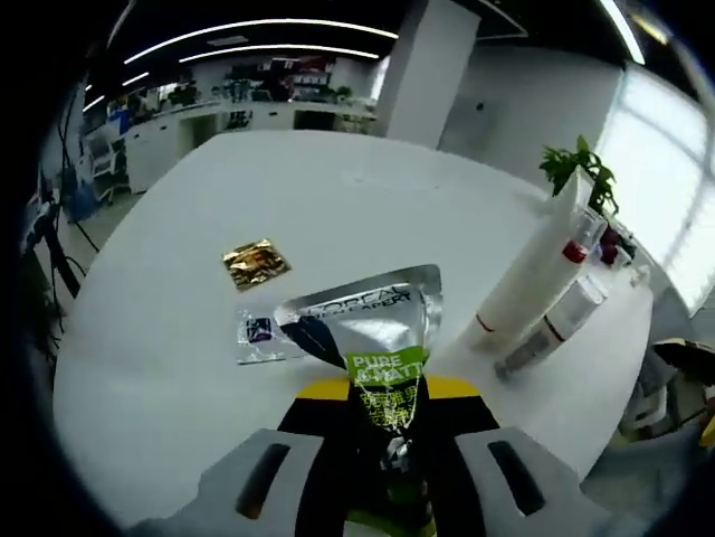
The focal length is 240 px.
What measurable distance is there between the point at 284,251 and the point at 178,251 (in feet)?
0.487

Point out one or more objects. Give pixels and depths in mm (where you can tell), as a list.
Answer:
- gold sachet [256,264]: 233 mm
- clear-silver sachet [259,332]
- upright white tube [525,280]: 157 mm
- white table [369,201]: 397 mm

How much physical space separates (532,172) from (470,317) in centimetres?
256.4

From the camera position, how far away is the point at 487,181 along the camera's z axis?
0.800 m

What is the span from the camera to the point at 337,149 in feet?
2.074

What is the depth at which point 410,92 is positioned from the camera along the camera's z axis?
1964 millimetres

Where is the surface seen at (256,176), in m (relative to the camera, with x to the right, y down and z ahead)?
(-0.248, -0.198, 0.396)

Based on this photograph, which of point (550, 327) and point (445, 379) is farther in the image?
point (550, 327)

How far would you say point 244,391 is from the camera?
0.140m

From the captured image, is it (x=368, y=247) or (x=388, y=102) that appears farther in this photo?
(x=388, y=102)

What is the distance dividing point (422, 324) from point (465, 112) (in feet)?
11.281

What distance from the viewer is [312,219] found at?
1.042 feet

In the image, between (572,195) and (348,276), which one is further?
(348,276)

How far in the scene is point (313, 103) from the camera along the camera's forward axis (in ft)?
7.337

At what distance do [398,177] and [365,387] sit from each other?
1.723 feet

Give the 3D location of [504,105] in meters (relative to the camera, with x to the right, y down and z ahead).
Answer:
(1.468, -2.008, 1.975)

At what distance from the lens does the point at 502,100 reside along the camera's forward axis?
6.465ft

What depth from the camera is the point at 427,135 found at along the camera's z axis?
245.9 cm
